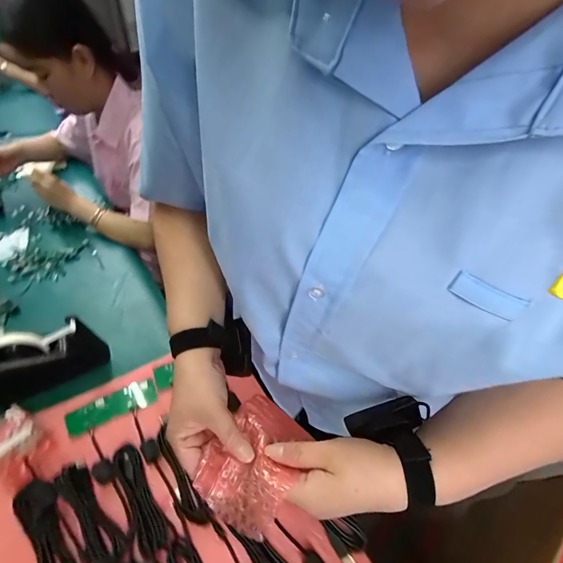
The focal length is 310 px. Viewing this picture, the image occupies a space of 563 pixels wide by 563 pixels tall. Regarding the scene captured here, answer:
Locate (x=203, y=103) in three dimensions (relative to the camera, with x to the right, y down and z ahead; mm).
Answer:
(-49, -109, 199)

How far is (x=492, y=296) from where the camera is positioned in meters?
0.170

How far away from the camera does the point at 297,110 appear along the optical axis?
17.8 cm

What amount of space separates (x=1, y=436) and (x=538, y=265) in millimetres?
637

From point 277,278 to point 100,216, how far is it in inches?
27.96

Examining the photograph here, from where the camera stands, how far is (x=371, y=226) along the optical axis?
186 mm

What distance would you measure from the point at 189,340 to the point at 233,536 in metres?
0.275

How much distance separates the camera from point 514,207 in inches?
6.11

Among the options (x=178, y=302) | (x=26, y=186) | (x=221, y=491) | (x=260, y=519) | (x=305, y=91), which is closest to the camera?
(x=305, y=91)

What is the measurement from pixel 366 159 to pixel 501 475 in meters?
0.273

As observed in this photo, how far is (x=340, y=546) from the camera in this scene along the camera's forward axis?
392 mm

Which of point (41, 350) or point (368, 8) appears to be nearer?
point (368, 8)

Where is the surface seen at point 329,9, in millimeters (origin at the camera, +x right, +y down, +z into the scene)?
(20, -118, 149)

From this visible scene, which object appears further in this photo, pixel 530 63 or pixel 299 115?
pixel 299 115

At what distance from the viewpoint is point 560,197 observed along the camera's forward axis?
14.9 cm

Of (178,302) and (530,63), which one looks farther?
(178,302)

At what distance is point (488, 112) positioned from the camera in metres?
0.145

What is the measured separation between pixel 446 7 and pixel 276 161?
0.098 meters

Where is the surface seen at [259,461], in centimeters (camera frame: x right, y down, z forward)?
(-2.1, 16.3, 27.1)

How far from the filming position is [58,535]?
0.358 m

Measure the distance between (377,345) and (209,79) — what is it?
0.198 metres

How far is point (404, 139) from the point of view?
16.4cm

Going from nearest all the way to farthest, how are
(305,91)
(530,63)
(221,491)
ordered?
(530,63) → (305,91) → (221,491)
